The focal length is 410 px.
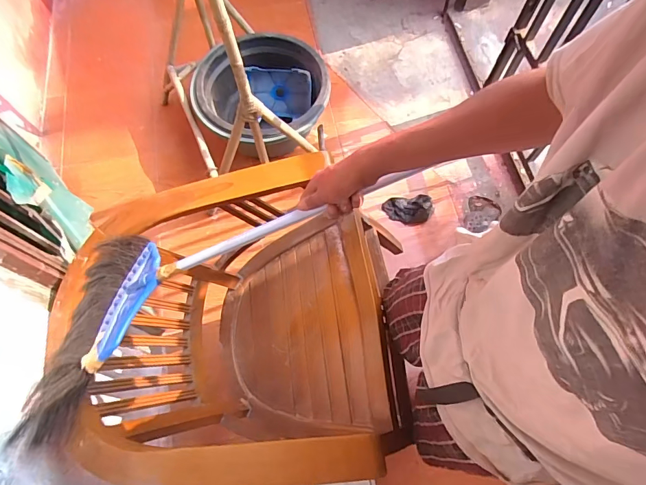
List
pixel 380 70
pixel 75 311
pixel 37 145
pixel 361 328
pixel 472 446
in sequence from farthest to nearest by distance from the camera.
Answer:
1. pixel 380 70
2. pixel 37 145
3. pixel 361 328
4. pixel 75 311
5. pixel 472 446

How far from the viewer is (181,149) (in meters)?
1.886

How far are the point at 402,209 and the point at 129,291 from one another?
3.788 ft

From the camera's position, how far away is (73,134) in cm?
199.0

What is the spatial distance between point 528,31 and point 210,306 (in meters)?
1.614

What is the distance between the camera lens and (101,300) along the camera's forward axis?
0.808m

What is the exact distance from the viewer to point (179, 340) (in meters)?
1.004

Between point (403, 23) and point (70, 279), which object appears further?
point (403, 23)

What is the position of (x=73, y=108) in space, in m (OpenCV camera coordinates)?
(-1.242, -0.669, 2.025)

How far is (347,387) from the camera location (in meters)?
0.938

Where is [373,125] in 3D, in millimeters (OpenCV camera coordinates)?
(236, -544, 1886)

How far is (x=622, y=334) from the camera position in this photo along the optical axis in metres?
0.270

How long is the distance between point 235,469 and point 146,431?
231 mm

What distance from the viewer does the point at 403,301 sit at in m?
0.768

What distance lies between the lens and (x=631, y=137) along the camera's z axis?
0.806 feet

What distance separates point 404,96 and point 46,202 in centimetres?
158.6

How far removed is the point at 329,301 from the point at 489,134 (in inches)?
24.91

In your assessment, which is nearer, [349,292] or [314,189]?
[314,189]

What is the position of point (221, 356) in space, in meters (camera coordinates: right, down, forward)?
(-0.348, 0.389, 1.392)

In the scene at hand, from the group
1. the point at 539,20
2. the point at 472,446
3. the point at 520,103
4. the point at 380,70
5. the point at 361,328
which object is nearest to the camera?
the point at 520,103

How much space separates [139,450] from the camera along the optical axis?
2.356 ft

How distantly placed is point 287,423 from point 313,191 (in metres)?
0.626

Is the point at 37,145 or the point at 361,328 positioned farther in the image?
the point at 37,145
